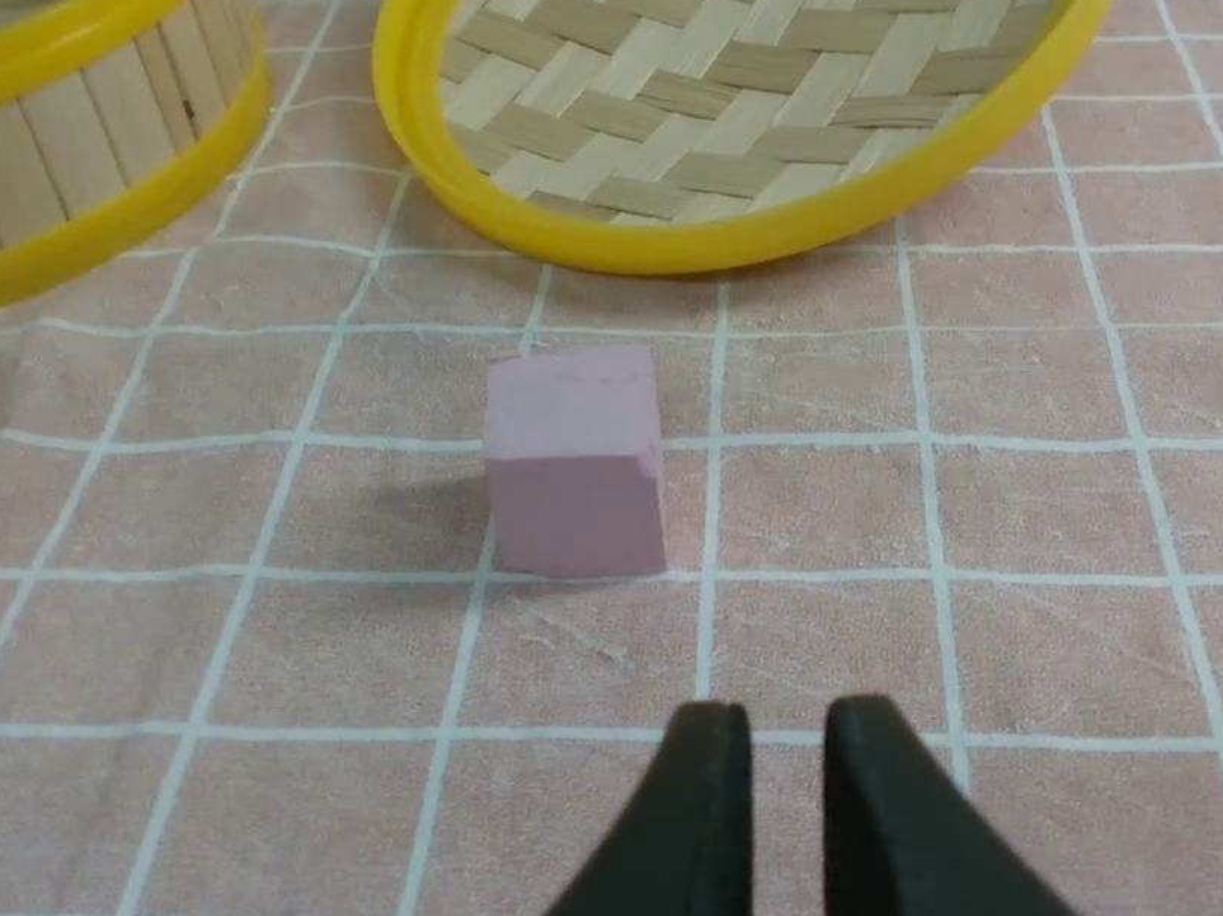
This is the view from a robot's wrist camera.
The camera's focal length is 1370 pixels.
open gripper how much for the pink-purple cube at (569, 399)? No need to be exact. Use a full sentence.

The estimated width of the pink-purple cube at (569, 399) is 3 cm.

